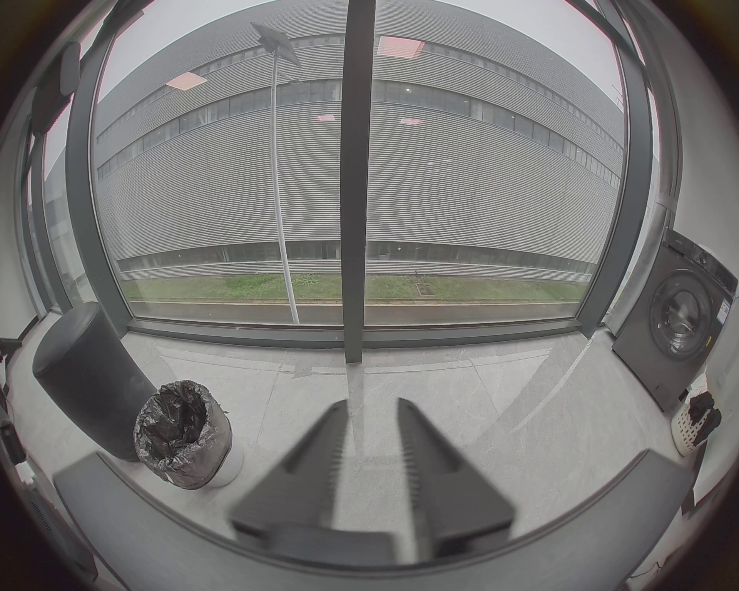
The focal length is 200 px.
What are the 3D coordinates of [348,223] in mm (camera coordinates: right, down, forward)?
(-49, -179, 473)

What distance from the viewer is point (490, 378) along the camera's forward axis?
65.9cm

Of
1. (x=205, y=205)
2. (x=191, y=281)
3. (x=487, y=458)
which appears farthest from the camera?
(x=191, y=281)

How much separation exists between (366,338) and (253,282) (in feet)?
1.65

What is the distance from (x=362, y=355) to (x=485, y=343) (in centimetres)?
55.4

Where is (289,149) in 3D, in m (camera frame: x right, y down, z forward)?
(-0.241, -0.449, 0.501)

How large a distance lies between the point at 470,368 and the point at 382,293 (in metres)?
0.45

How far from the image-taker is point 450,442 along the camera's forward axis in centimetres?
47.8

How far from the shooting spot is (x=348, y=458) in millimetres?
451

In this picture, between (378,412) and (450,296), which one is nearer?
(378,412)

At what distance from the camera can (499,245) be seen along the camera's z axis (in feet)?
2.15

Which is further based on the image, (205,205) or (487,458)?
(205,205)

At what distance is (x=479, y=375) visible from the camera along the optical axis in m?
0.67

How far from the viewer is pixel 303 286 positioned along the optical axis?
74.3 centimetres

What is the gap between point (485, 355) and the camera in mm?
754

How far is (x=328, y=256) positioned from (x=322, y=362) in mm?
395

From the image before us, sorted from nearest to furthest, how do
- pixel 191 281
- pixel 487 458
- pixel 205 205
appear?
pixel 487 458 → pixel 205 205 → pixel 191 281

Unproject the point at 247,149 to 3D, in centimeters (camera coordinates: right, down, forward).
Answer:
(-38.3, -46.5, 48.5)

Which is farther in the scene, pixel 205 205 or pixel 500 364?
pixel 500 364

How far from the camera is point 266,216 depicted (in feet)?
1.98

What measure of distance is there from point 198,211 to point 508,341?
1.41 meters

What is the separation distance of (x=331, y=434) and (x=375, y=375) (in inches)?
10.06

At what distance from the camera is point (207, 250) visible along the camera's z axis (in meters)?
0.64
